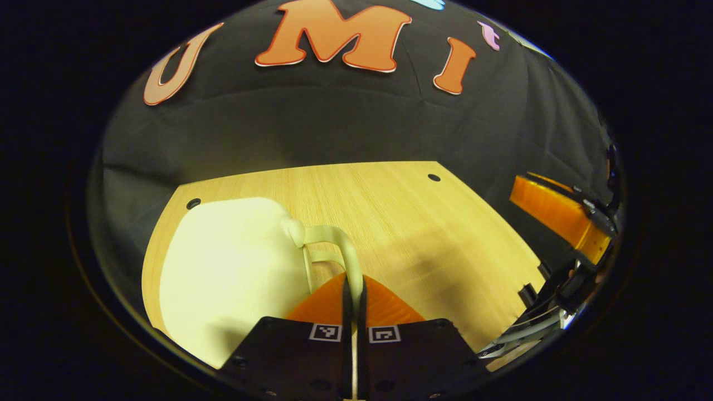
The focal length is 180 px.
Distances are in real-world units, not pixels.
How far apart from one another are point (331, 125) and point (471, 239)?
537 mm

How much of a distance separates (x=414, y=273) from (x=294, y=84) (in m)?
0.566

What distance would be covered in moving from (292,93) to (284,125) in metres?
0.107

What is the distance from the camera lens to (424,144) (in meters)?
0.626

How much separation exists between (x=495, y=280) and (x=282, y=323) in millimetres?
448

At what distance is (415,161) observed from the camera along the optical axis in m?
0.704

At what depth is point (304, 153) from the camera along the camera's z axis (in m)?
0.531

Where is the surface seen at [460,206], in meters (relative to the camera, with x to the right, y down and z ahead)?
(0.340, 0.009, 0.507)

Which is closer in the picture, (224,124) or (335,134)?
(224,124)

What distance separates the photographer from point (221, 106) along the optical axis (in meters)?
0.287

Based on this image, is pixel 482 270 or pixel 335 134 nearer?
pixel 482 270

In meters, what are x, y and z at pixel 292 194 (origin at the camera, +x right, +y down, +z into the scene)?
(-0.183, -0.031, 0.494)

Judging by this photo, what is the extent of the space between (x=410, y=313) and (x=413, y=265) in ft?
0.917

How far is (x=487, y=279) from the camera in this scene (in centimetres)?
29.0

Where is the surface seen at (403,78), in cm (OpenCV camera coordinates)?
(13.8, -41.4, 38.1)

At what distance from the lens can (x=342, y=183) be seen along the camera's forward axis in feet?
1.784

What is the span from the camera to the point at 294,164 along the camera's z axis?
549mm

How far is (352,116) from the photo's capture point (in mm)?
466

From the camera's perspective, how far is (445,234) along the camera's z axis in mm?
412

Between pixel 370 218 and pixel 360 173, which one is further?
pixel 360 173

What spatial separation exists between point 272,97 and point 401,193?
0.482 meters

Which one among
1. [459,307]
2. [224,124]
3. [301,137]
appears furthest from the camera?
[301,137]

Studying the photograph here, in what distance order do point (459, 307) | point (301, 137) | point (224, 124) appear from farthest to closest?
point (301, 137), point (224, 124), point (459, 307)
